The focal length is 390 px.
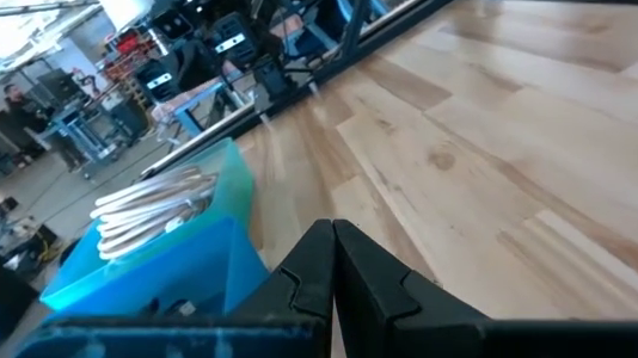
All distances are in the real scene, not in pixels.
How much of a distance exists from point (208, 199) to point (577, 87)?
395 millimetres

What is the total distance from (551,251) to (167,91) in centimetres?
53.9

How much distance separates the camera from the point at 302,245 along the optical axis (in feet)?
0.287

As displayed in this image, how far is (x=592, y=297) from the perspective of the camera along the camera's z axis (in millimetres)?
215

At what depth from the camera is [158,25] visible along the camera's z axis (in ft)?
1.772

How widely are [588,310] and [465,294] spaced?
6.6cm

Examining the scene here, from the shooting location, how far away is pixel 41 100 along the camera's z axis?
454.0 centimetres

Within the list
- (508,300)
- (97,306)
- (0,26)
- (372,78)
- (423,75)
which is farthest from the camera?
(0,26)

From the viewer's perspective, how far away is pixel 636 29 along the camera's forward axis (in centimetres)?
37.9

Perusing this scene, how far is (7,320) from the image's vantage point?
284.2 centimetres

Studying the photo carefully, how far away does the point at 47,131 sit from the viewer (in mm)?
4615

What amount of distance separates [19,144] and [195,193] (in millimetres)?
5338

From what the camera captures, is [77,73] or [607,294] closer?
[607,294]

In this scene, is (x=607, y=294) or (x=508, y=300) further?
(x=508, y=300)

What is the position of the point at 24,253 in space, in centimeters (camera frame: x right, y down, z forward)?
(-292.7, 74.2, 368.5)

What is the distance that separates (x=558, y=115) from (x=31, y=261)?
452.7 centimetres

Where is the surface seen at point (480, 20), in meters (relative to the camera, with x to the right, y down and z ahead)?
(0.245, -0.240, 0.592)

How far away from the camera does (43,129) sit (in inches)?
180.60

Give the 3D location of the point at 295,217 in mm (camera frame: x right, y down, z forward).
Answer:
(-26, 43, 430)

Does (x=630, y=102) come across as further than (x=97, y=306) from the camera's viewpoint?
No

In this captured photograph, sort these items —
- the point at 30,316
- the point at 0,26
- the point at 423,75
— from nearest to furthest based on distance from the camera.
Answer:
the point at 423,75 < the point at 30,316 < the point at 0,26

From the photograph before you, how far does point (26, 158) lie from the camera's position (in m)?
4.540

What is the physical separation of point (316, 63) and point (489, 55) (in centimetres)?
38.0
